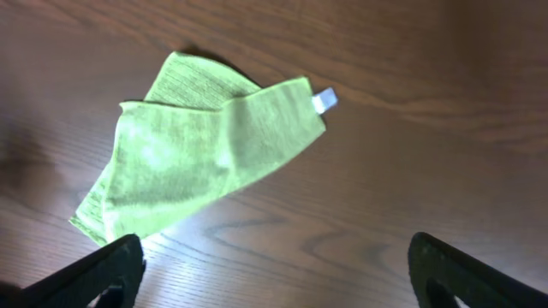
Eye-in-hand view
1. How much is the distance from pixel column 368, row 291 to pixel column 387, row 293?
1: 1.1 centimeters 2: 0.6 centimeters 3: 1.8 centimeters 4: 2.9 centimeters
4: 2.9 centimeters
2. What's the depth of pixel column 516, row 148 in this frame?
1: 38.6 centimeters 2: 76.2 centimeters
1: 38.6 centimeters
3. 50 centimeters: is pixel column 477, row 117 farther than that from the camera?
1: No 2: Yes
1: No
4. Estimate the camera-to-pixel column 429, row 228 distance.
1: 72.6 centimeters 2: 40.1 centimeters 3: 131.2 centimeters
2: 40.1 centimeters
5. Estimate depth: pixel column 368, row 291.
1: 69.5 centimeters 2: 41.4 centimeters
2: 41.4 centimeters
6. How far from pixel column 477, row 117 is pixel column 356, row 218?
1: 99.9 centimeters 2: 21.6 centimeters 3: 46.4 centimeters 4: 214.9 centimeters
2: 21.6 centimeters
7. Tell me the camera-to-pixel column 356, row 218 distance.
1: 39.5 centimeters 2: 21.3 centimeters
1: 39.5 centimeters
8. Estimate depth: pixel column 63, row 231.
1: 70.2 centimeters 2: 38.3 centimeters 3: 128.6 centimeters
2: 38.3 centimeters
